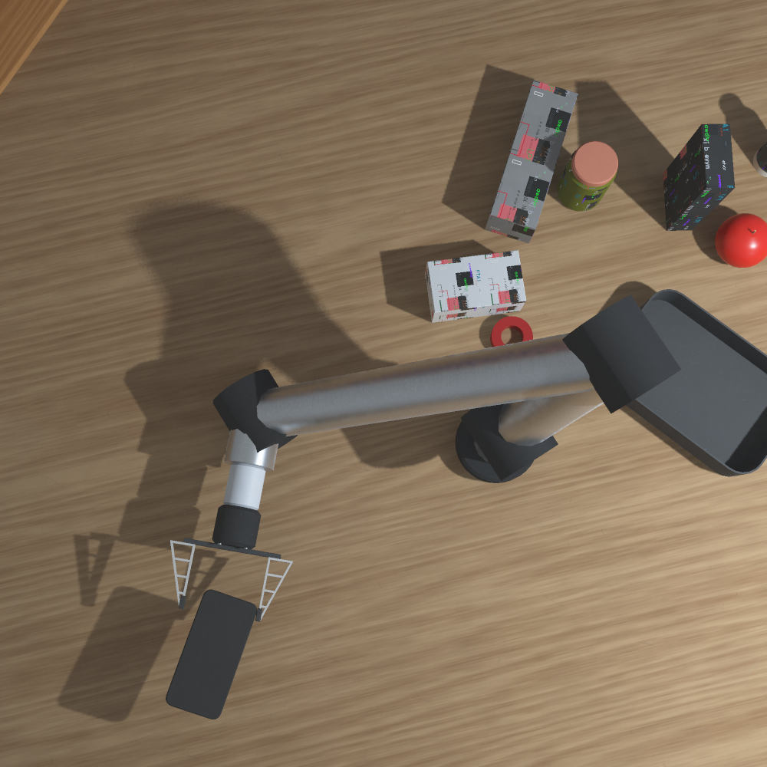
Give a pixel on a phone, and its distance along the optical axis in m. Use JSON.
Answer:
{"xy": [211, 654], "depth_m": 1.311}

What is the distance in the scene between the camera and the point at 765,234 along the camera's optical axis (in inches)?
56.83

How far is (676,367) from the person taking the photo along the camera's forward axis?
1.068 meters

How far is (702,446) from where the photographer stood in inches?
57.56

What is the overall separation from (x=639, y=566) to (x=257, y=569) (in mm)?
534

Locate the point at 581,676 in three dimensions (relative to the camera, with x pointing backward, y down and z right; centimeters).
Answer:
(-141.5, 40.2, 27.2)

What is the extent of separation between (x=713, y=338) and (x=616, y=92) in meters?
0.399

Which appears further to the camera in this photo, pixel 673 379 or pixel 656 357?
pixel 673 379

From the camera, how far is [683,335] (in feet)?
4.878

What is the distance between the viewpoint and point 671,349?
1483 millimetres

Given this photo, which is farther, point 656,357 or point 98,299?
point 98,299

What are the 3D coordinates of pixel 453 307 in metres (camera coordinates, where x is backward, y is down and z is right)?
(-1.425, -0.106, 0.097)

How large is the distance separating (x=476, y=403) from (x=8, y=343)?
71.8cm

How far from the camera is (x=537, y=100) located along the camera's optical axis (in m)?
1.469

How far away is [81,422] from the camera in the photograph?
1464 mm

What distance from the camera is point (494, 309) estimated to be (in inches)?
57.34

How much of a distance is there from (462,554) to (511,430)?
26.8 cm
